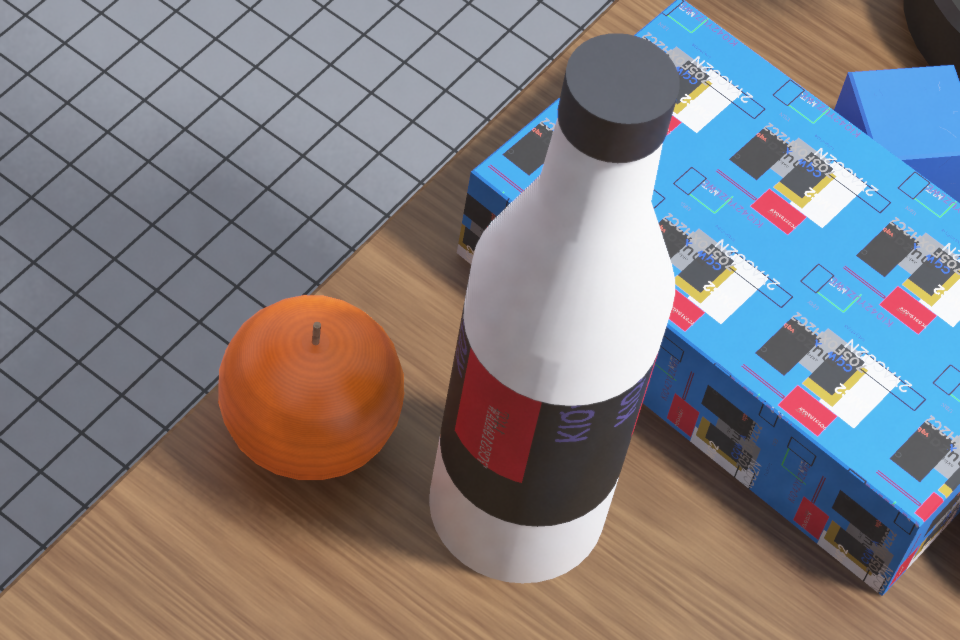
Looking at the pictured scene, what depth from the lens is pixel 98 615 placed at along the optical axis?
0.792m

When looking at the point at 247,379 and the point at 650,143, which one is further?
the point at 247,379

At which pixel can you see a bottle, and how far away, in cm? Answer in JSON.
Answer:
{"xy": [561, 328], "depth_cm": 69.3}

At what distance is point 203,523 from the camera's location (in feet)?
2.672

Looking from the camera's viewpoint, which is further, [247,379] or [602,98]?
[247,379]

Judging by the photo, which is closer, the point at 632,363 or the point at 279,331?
the point at 632,363

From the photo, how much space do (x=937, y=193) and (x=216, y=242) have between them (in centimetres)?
83.6

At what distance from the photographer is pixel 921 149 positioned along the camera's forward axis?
0.881m

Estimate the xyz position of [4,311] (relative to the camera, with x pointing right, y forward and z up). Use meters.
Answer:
(-0.306, 1.577, 0.005)

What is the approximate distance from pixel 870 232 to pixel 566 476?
0.161 meters

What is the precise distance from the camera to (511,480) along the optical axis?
760 mm

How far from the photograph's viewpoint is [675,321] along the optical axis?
817 millimetres

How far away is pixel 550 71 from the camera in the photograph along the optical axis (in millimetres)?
935

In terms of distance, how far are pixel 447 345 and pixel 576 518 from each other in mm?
105

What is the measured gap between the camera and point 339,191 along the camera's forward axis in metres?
1.657

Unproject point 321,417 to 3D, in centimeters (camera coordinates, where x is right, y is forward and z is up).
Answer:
(-5.1, 78.5, -3.1)

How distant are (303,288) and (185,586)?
818mm

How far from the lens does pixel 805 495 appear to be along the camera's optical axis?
0.821 m
